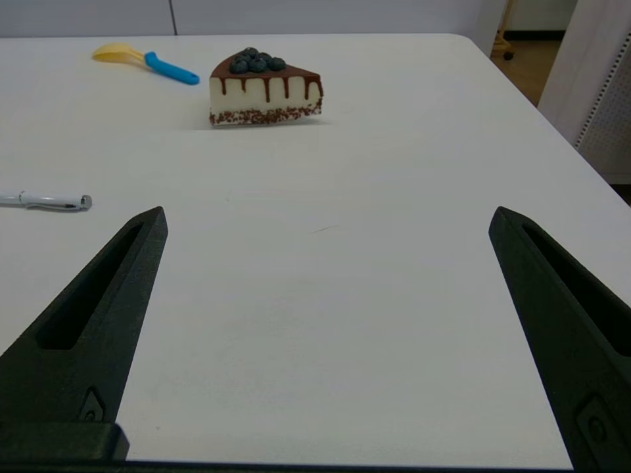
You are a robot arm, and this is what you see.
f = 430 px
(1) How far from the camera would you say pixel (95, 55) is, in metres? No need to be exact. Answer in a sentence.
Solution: Pixel (95, 55) has a depth from the camera of 0.54 m.
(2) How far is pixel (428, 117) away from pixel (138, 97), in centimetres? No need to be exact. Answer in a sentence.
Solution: A straight line from pixel (428, 117) to pixel (138, 97) would be 33 cm long.
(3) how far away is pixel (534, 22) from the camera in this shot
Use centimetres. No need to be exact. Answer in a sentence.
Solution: In camera coordinates, pixel (534, 22) has a depth of 270 cm.
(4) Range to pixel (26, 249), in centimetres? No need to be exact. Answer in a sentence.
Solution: In this image, the depth of pixel (26, 249) is roughly 30 cm.
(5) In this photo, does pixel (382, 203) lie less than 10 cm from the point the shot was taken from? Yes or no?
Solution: No
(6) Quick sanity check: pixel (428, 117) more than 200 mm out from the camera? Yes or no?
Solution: Yes
